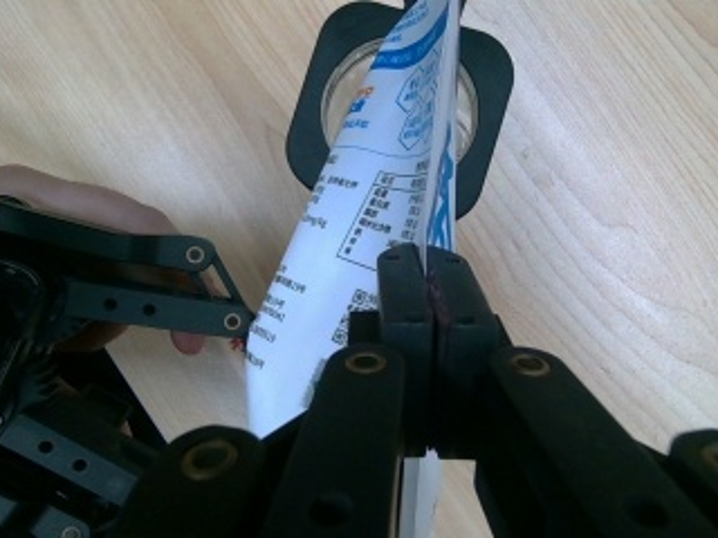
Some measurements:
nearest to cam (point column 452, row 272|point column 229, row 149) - Point column 452, row 272.
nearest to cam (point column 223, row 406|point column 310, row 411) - Point column 310, row 411.
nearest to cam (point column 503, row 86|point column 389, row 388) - Point column 389, row 388.
